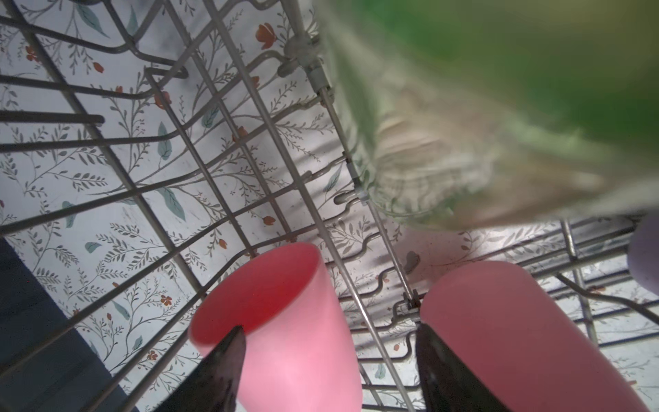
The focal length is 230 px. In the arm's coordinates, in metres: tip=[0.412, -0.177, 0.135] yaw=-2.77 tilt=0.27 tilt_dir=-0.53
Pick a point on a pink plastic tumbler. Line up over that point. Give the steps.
Pink plastic tumbler: at (499, 322)
Where the gripper would land: (349, 231)
Gap right in the picture ≈ 0.085 m
Gap up in the picture ≈ -0.013 m
Picture right, in the arm's axes = (cos(yaw), sin(yaw)) = (cos(-2.77), sin(-2.77)) = (-0.932, -0.363)
Picture up, in the arm's axes = (-sin(yaw), cos(yaw)) = (0.363, -0.932)
Move = gap right * picture right + gap up * picture up = 0.085 * (-0.932, -0.363) + (-0.013) * (0.363, -0.932) = (-0.084, -0.019) m
New position = tip + move = (0.412, -0.177) + (-0.084, -0.019) = (0.328, -0.196) m
Length of the move = sqrt((-0.084)^2 + (-0.019)^2) = 0.086 m
Already lined up (within 0.02 m)? 0.086 >= 0.02, so no
